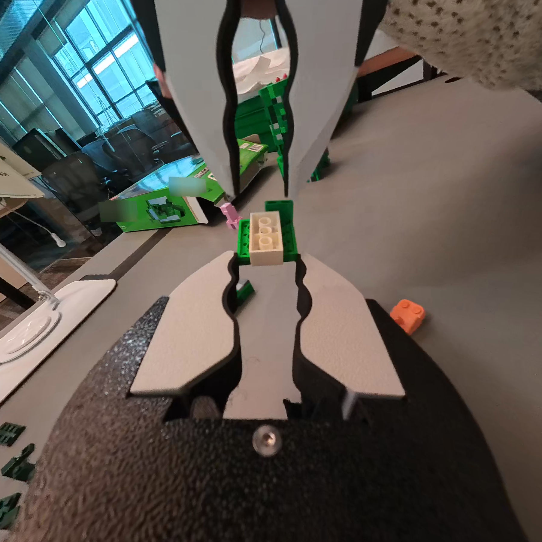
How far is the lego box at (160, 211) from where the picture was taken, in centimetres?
It's about 45.9 centimetres away.
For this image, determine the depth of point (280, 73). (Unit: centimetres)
49.2 centimetres or so.
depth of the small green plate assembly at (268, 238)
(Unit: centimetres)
Around 11.9 centimetres.
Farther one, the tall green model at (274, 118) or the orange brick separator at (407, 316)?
The tall green model is the farther one.
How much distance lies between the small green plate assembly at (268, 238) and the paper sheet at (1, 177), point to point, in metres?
About 0.407 metres.
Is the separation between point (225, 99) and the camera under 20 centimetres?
yes
